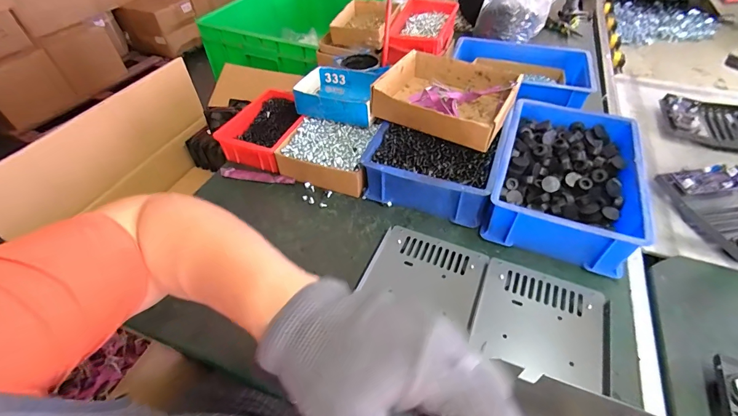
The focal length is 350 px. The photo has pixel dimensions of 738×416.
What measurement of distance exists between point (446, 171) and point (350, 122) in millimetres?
209

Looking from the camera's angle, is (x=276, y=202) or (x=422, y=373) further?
(x=276, y=202)

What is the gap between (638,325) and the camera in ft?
1.492

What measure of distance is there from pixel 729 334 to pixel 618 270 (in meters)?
0.130

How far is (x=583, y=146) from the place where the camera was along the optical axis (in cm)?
59.4

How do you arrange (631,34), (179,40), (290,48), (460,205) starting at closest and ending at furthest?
(460,205)
(290,48)
(631,34)
(179,40)

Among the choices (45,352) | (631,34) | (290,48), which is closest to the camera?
(45,352)

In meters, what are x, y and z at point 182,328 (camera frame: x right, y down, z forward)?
(-0.252, 0.163, 0.476)

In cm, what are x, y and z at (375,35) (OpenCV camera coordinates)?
(1.5, -40.3, 82.3)

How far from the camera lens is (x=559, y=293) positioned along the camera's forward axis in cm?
46.7

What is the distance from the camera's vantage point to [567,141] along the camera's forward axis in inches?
23.45

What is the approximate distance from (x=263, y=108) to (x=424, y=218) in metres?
0.414

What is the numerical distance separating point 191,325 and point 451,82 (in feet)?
1.978

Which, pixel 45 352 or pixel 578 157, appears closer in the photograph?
pixel 45 352

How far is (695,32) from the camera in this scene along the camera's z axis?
1.241 meters

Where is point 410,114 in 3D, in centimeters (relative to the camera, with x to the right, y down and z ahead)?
(6.8, -15.4, 57.8)

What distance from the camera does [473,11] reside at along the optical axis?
105.1 centimetres

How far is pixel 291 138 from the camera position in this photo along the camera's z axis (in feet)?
2.098

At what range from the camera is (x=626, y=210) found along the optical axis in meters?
0.506

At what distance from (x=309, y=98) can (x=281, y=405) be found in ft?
1.665

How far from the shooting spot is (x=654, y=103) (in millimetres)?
810

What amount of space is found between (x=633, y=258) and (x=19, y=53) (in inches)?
103.24

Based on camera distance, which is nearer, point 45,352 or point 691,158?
point 45,352
